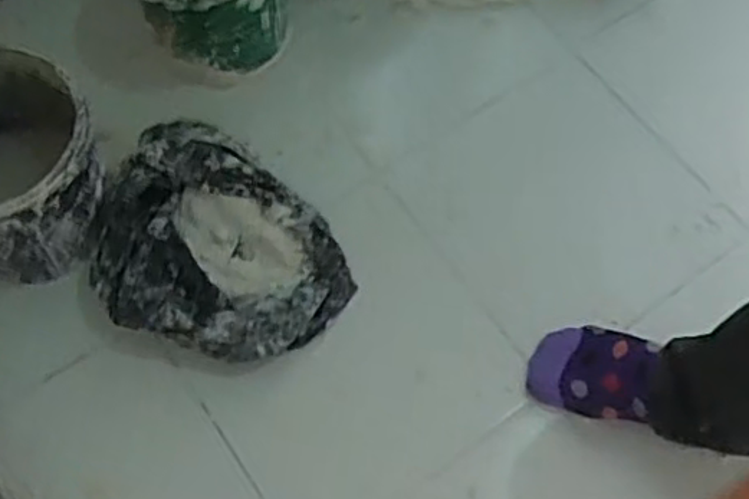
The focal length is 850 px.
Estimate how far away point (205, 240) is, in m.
0.871
